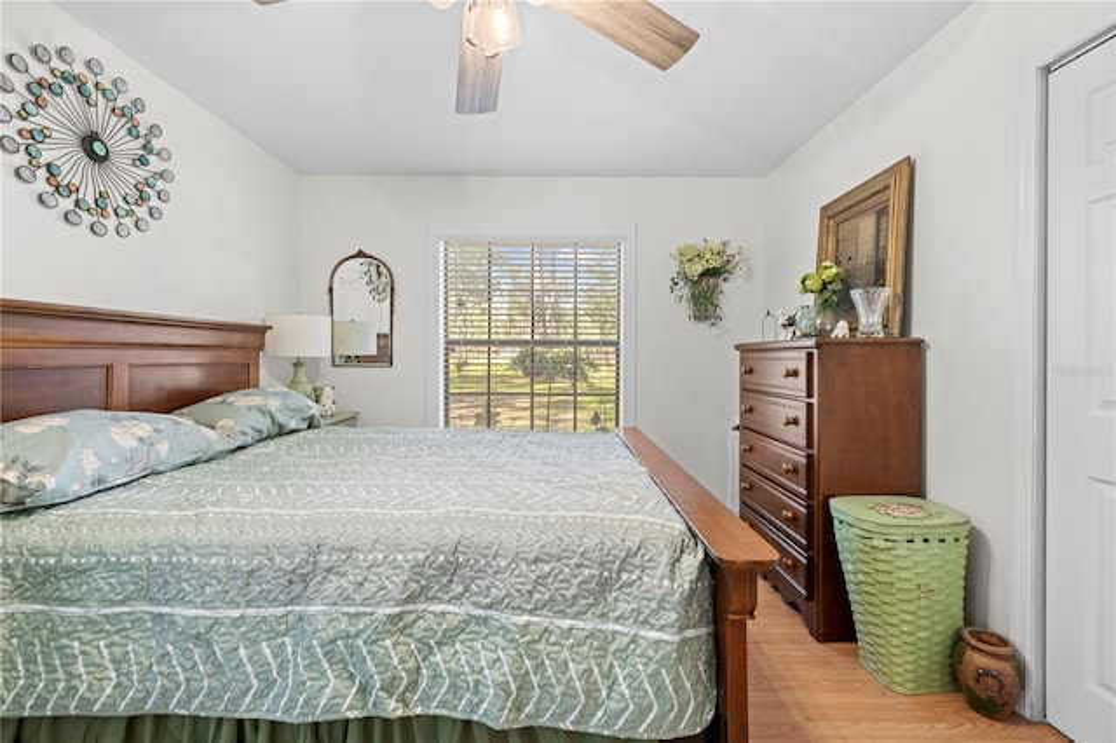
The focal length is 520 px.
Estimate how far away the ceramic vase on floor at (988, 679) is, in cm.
166.4
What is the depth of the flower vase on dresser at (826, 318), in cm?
249.0
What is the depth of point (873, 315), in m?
2.26
